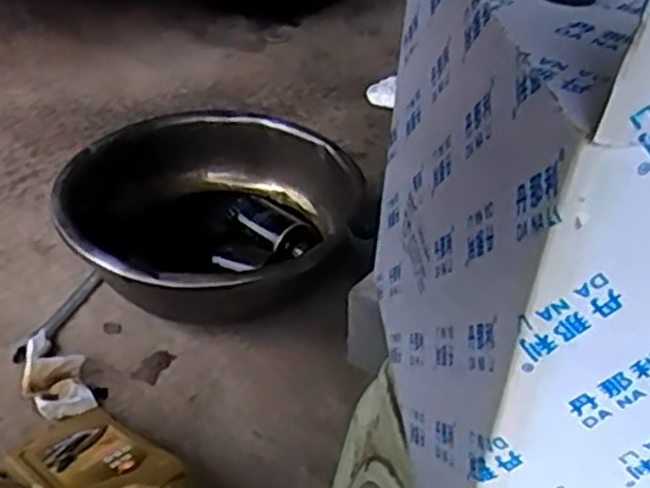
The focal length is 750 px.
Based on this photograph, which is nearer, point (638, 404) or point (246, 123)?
point (638, 404)

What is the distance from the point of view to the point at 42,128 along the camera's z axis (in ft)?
4.260

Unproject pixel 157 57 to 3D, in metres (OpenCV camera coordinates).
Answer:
(-0.342, -0.381, 1.537)

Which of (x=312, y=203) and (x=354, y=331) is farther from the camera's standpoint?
(x=312, y=203)

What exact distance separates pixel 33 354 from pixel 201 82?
0.721 metres

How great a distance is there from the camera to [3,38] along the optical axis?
5.235 feet

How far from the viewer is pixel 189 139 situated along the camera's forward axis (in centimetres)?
110.5

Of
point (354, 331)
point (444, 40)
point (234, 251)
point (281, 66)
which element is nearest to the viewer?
point (444, 40)

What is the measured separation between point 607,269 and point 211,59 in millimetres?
1397

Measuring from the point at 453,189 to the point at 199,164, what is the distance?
831 millimetres

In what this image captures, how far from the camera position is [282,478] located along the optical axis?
0.761 m

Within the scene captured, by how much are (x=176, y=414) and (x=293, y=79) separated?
0.763m

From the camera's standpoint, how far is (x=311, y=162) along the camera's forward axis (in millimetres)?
1044

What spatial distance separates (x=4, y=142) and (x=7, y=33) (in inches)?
18.61

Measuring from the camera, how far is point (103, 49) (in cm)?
162.5

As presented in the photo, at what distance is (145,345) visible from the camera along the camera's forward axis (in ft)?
3.004

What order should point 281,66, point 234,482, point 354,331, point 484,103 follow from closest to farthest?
point 484,103 < point 234,482 < point 354,331 < point 281,66

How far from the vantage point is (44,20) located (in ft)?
5.770

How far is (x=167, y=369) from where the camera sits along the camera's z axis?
880mm

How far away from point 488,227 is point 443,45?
0.329 ft

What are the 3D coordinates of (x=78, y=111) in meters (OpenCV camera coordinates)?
(-0.443, -0.238, 1.350)

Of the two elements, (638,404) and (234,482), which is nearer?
(638,404)

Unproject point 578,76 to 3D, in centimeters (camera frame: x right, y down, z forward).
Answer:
(7.2, -4.8, 21.3)
